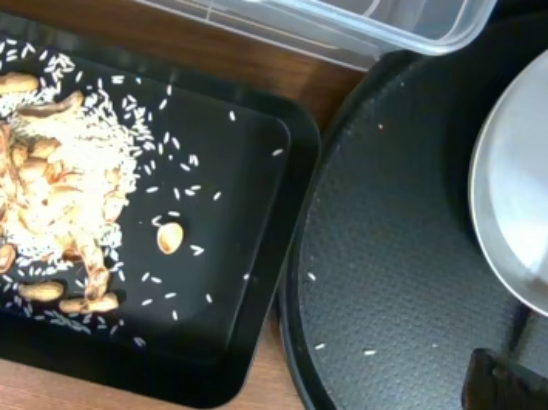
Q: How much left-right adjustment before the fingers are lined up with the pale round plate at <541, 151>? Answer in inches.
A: right 7.9
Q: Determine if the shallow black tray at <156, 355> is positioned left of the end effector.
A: Yes
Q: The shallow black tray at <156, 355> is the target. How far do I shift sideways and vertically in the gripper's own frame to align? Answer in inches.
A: left 1.8, down 6.5
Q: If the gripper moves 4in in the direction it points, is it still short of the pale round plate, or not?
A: Yes
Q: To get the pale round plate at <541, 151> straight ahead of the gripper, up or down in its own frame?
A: down
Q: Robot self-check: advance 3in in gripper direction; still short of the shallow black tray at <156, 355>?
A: Yes
